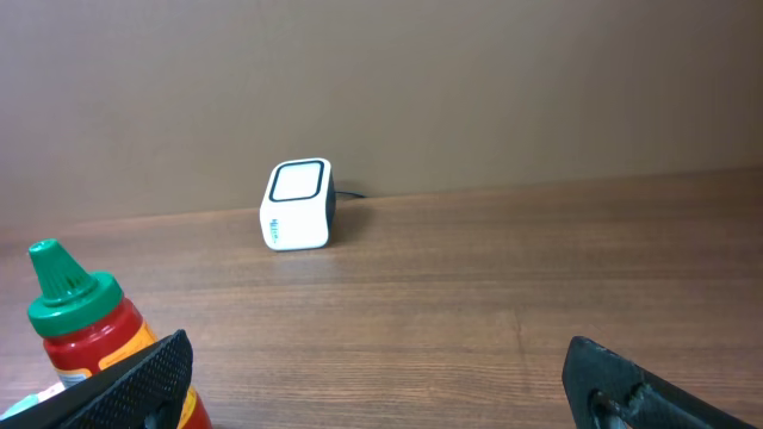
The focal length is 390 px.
<question>How much do the fingers need to go left or right to get in line with the bottle? Reply in plain English.</question>
<answer>That's 5.7 inches to the left.</answer>
<question>How far must the end effector move forward until its tips are level with the bottle? Reply in plain English.</question>
<answer>Something like 3.1 inches.</answer>
